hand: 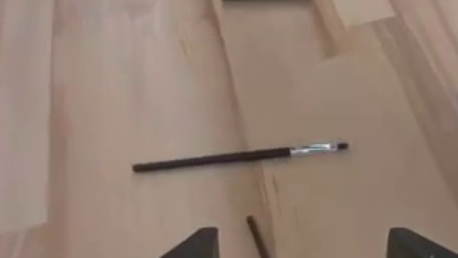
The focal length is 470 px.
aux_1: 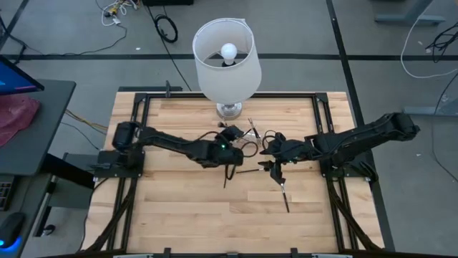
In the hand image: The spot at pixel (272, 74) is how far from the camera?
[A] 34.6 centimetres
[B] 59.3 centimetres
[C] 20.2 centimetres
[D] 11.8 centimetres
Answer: [A] 34.6 centimetres
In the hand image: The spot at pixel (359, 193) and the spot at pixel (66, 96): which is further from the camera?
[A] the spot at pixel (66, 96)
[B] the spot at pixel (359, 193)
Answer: [A] the spot at pixel (66, 96)
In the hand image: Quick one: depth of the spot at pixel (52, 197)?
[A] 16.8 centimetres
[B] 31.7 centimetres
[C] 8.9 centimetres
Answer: [B] 31.7 centimetres
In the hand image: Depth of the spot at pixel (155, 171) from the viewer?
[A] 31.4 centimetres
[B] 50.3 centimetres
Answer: [A] 31.4 centimetres
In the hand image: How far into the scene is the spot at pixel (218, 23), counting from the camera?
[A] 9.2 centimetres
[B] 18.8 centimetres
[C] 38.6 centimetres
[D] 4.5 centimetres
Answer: [C] 38.6 centimetres
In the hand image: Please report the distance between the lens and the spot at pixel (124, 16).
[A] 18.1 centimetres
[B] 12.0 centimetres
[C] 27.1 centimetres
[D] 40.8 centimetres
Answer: [D] 40.8 centimetres
